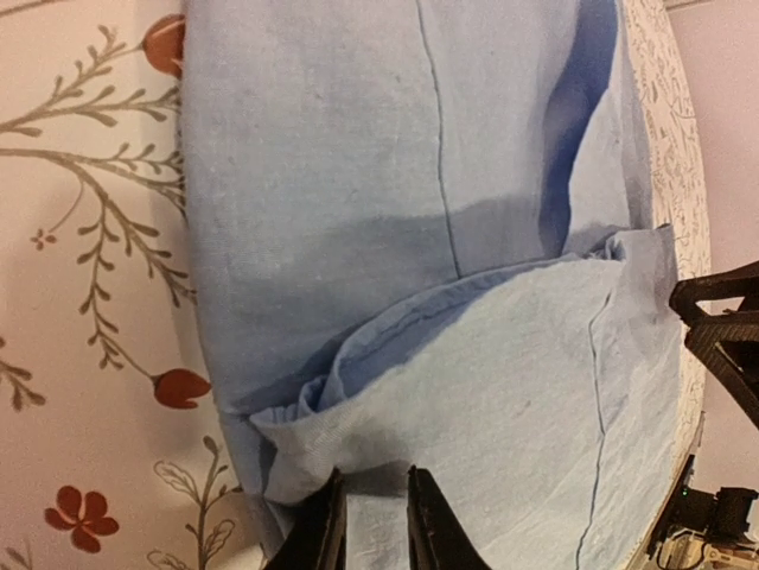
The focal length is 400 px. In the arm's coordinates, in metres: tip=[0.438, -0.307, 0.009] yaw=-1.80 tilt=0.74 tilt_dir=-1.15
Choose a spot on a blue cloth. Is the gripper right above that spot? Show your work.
Blue cloth: at (391, 151)
Going straight down, the gripper lands at: (375, 483)
Error right in the picture ≈ 0.007 m
Error up in the picture ≈ 0.084 m
Picture right, in the arm's axes = (cos(yaw), sin(yaw)) = (cos(-1.80), sin(-1.80)) = (-0.227, -0.974)
Picture up, in the arm's axes = (-sin(yaw), cos(yaw)) = (0.974, -0.227)
Move = error right × picture right + error up × picture up = 0.007 × (-0.227, -0.974) + 0.084 × (0.974, -0.227) = (0.080, -0.026) m
Target = tip + move = (0.438, -0.307) + (0.080, -0.026) = (0.518, -0.333) m
Distance to move = √(0.080² + (-0.026)²) = 0.084 m
Lined up (within 0.02 m)? 0.084 ≥ 0.02, so no
